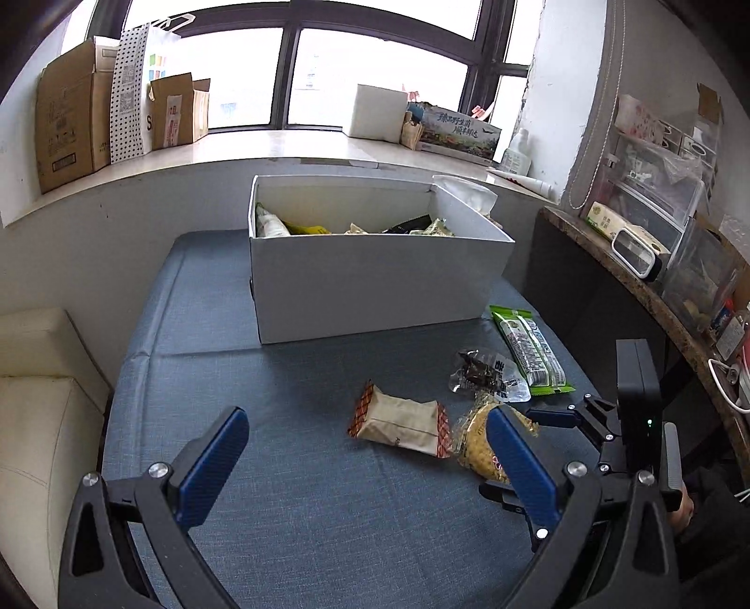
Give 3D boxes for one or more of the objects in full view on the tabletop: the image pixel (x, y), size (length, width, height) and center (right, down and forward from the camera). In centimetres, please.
beige snack package: [380, 417]; [8.4, 4.6, 1.9]; [2.4, 10.1, 22.9] cm

